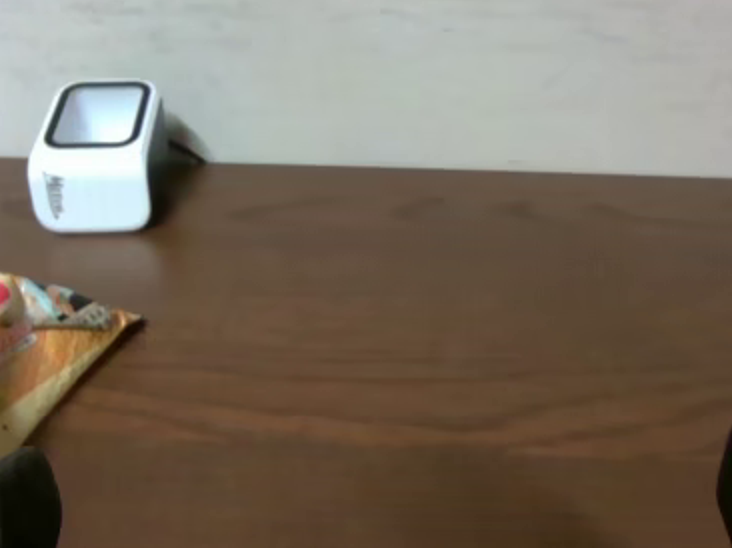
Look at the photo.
How far is the snack bag at pixel (x=1, y=341) from the end of the gripper fingers?
Answer:
27.7 cm
